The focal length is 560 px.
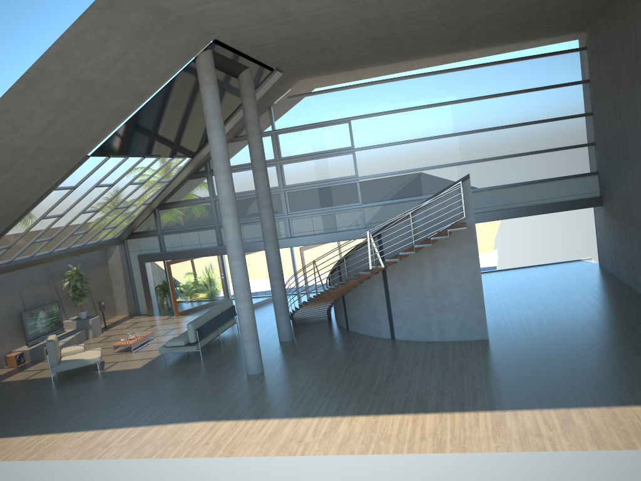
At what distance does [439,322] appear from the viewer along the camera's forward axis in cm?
1242

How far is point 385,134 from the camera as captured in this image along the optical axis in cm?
1718

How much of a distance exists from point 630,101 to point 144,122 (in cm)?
1129

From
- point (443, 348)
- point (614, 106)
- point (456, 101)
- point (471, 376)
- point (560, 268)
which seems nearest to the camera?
point (471, 376)

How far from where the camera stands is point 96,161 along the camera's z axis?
42.0ft

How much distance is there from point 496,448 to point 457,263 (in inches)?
201

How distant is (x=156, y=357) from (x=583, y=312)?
10.8 metres

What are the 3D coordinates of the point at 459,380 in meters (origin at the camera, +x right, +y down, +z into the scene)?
(2.53, 2.55, 10.12)

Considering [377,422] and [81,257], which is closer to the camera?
[377,422]

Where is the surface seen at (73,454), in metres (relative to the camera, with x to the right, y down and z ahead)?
(-4.17, 3.61, 9.38)

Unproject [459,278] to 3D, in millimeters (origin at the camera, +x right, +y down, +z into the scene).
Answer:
(3026, 827, 12116)

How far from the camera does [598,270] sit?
17.1 metres

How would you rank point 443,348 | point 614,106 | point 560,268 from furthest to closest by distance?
point 560,268 → point 614,106 → point 443,348

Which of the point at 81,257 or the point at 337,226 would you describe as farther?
the point at 81,257

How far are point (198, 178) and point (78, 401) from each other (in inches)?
350

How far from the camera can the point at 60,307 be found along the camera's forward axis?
18370 millimetres

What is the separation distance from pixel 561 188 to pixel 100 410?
14.1 meters

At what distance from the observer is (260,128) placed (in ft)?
45.6

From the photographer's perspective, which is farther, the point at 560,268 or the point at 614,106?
the point at 560,268

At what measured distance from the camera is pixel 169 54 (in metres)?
10.7

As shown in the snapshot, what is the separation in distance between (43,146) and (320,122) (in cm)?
875

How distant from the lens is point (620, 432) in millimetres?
7526

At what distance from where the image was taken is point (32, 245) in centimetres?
1508
